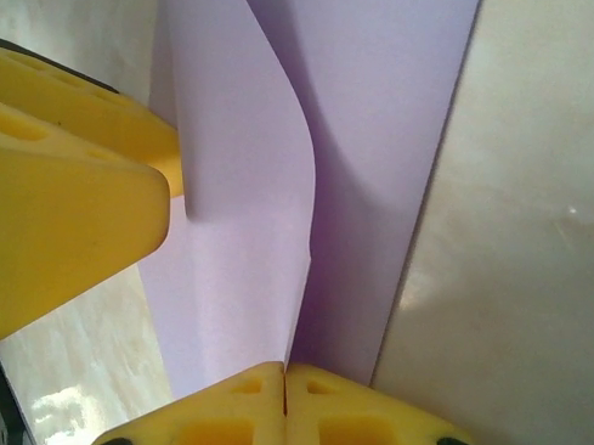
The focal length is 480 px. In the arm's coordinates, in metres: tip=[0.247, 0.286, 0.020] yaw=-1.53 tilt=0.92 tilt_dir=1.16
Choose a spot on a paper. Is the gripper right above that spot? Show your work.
Paper: at (377, 57)
Going straight down, the gripper lands at: (318, 374)
Error right in the image ≈ 0.016 m
Error up in the image ≈ 0.061 m
Image right, in the arm's axes = (cos(yaw), sin(yaw)) = (cos(-1.53), sin(-1.53)) = (0.041, -0.999)
Image up, in the arm's axes = (-sin(yaw), cos(yaw)) = (0.999, 0.041)
Move = error right × image right + error up × image up = 0.016 × (0.041, -0.999) + 0.061 × (0.999, 0.041) = (0.062, -0.013) m
Goal = tip + move = (0.247, 0.286) + (0.062, -0.013) = (0.309, 0.273) m
Distance to move = √(0.062² + (-0.013)²) = 0.063 m
Lined up (within 0.02 m)? 0.063 ≥ 0.02, so no
